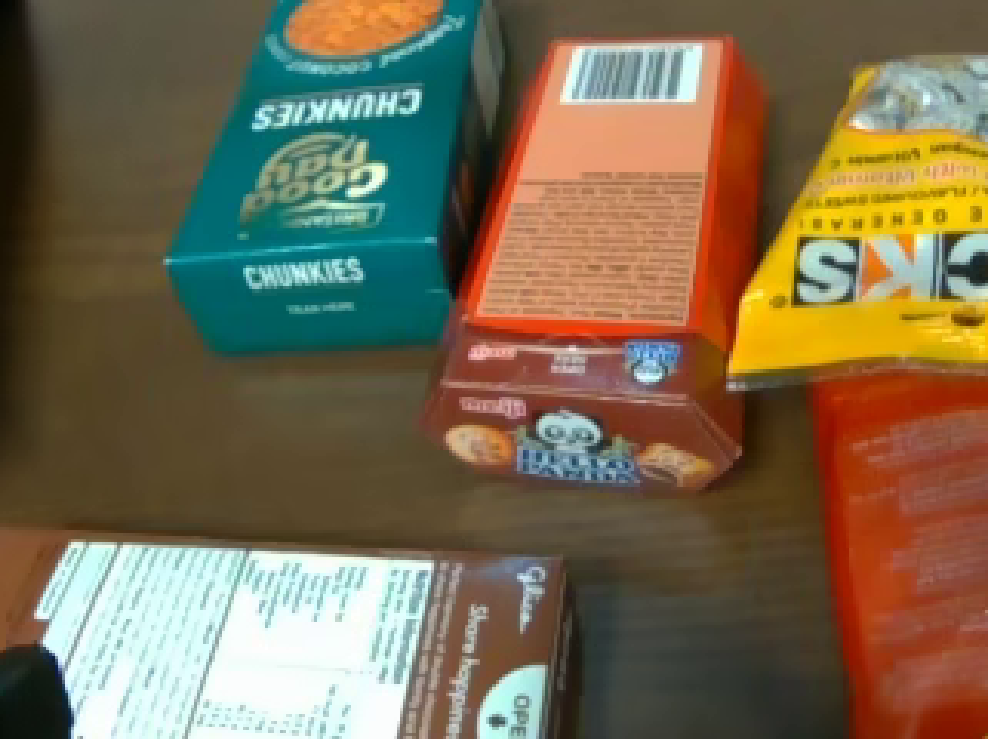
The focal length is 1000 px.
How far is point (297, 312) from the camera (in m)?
0.29
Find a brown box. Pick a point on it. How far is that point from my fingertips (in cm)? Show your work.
Where the fingertips would meet: pixel (536, 725), depth ≈ 9.5 cm
Brown box: pixel (580, 392), depth ≈ 23.3 cm
Ahead = object depth - fingertip depth = 23.3 - 9.5 = 13.8 cm
Right of the fingertips ≈ 1.0 cm
Down from the fingertips ≈ -2.7 cm
Straight-line distance = √(ahead² + right² + down²) = √(13.8² + 1.0² + (-2.7)²) = 14.1 cm
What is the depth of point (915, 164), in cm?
25.6
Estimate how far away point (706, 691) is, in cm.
22.2
